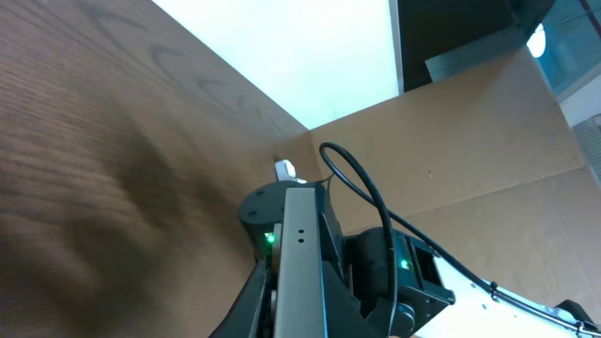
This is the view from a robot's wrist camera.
How far is the spot at pixel (x=261, y=256) from where the picture was taken?
Options: 46.1 centimetres | 23.3 centimetres | 5.9 centimetres | 11.8 centimetres
Answer: 23.3 centimetres
Depth of the spot at pixel (x=256, y=217) from the viewer?
Options: 34.3 centimetres | 23.0 centimetres
Answer: 23.0 centimetres
Which of these two is further from the camera: the spot at pixel (x=236, y=126), the spot at pixel (x=517, y=292)?
Options: the spot at pixel (x=236, y=126) | the spot at pixel (x=517, y=292)
Answer: the spot at pixel (x=517, y=292)
I need to know if the spot at pixel (x=430, y=98) is closer than 200 centimetres to the camera.
Options: Yes | No
Answer: Yes
Along the viewing direction, how far away is the spot at pixel (x=16, y=153)?
Options: 15.2 centimetres | 9.9 centimetres | 23.4 centimetres | 36.0 centimetres
Answer: 23.4 centimetres
depth of the spot at pixel (x=233, y=58)
Options: 37.9 centimetres | 67.6 centimetres | 215.9 centimetres | 120.9 centimetres
Answer: 67.6 centimetres
In three-dimensional space, how far apart are the spot at pixel (x=236, y=126) and the spot at pixel (x=517, y=292)?
Options: 86.3 centimetres | 136.6 centimetres
Answer: 86.3 centimetres
